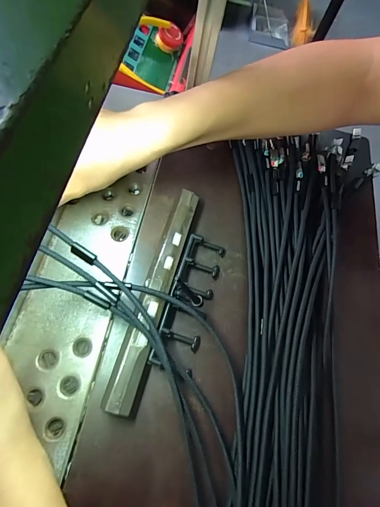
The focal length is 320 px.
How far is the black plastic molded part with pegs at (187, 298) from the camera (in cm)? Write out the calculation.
Endpoints: (200, 235), (162, 368)
Actual size ~ 11.1 cm
Apparent size = sqrt((200 - 162)**2 + (368 - 235)**2) = 138 px
Distance = focal length * actual size / apparent size = 320 * 11.1 / 138 = 25.7 cm
